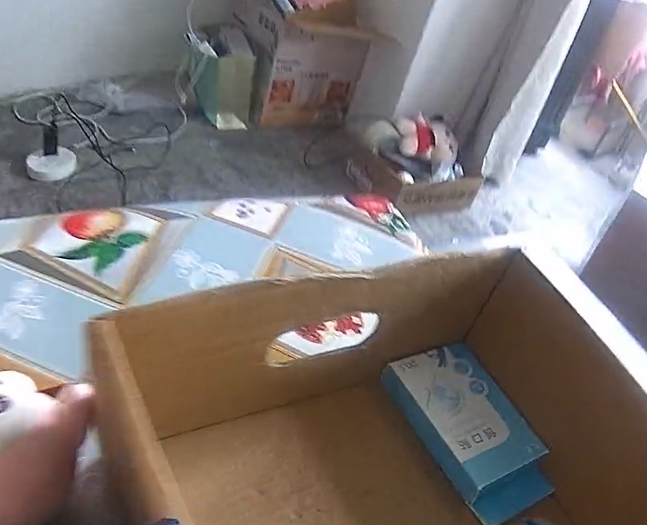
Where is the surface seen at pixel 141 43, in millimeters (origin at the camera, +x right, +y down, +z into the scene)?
(-579, -725, 1787)

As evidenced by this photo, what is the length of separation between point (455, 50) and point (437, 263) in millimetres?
1401

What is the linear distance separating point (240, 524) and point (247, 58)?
4.997ft

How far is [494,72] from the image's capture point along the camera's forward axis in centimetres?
165.8

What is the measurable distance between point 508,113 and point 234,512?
1557 millimetres

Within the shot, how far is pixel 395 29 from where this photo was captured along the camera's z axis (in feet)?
5.309

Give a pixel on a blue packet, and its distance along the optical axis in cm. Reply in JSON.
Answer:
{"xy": [463, 435], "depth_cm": 38.4}

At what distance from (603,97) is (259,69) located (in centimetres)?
162.7

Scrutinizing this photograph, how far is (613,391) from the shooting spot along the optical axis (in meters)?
0.343

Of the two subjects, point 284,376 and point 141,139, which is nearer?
point 284,376

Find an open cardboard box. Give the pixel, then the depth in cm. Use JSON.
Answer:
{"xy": [267, 507], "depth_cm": 33.4}

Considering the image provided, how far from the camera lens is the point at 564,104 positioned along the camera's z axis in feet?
6.711

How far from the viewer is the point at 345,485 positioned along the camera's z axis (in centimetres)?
35.8

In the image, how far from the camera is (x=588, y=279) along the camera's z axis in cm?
128.2

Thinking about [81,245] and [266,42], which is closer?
[81,245]

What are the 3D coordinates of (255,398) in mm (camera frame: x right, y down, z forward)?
(-44, 86, 374)

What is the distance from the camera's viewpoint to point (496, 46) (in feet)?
5.357

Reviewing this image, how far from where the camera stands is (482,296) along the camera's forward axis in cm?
42.2

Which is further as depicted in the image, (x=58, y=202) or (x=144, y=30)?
(x=144, y=30)
